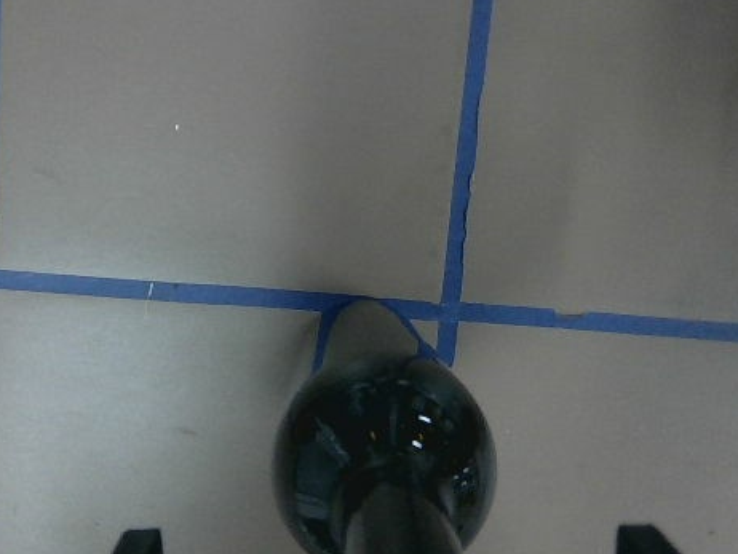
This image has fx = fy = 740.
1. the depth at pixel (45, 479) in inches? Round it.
That's 15 inches.
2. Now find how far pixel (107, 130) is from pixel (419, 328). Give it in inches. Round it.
About 7 inches.
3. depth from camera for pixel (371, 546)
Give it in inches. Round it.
It's roughly 6 inches from the lens.
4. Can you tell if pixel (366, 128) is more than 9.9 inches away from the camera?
yes
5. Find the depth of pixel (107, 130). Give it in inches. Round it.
Somewhere near 14 inches.
